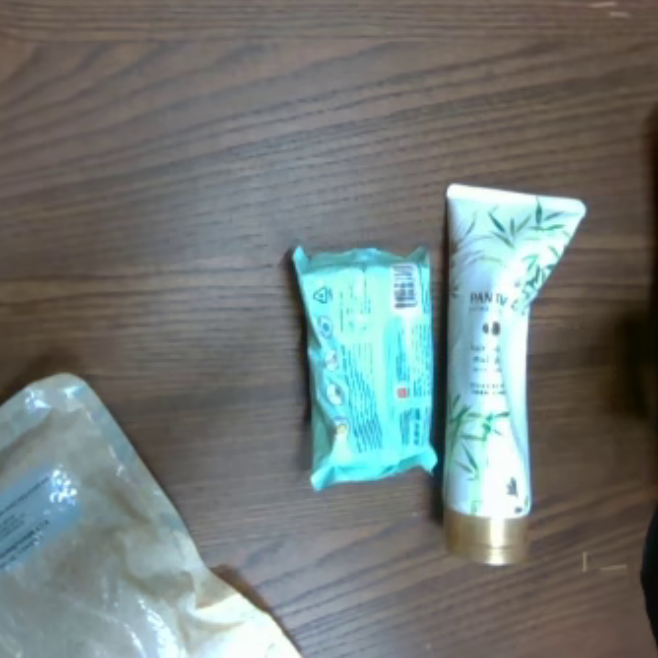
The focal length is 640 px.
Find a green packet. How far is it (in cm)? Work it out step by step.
Location: (363, 284)
Edge pixels: (361, 251), (372, 480)
Size in pixels = sqrt((372 - 361)^2 + (480 - 251)^2) = 229 px
Real size ≈ 12.5 cm
Distance = focal length * real size / size in pixels = 640 * 12.5 / 229 = 34.9 cm
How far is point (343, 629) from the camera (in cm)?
37.8
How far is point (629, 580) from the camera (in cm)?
41.7
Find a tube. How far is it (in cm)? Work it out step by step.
Location: (513, 227)
Edge pixels: (471, 557), (517, 194)
Size in pixels = sqrt((517 - 471)^2 + (557 - 194)^2) = 366 px
Real size ≈ 20.7 cm
Distance = focal length * real size / size in pixels = 640 * 20.7 / 366 = 36.2 cm
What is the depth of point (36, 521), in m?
0.311
